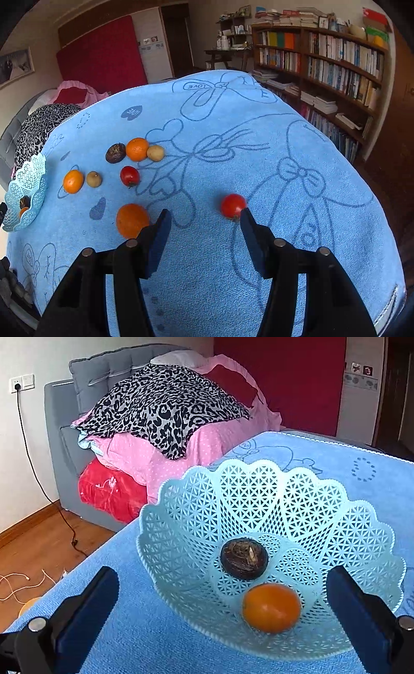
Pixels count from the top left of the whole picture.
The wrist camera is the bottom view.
Depth reading at point (351, 586)? -> 0.085 m
i need the depth for point (388, 593) -> 0.148 m
camera distance: the dark brown round fruit located at (244, 558) less than the orange kumquat located at (271, 607)? Yes or no? -> no
